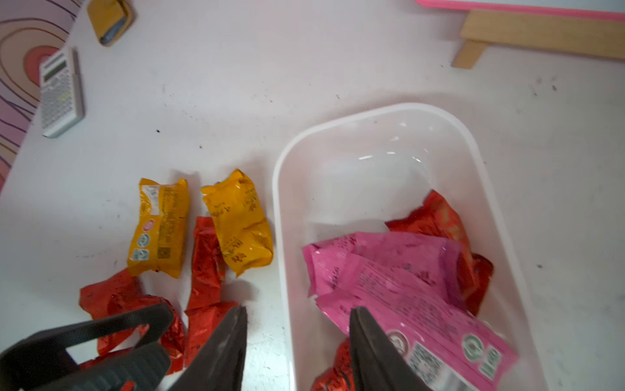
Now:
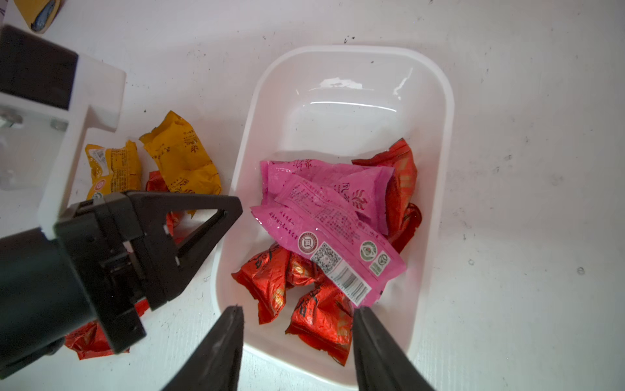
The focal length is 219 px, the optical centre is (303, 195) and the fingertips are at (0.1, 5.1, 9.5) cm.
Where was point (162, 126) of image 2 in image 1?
[226, 182]
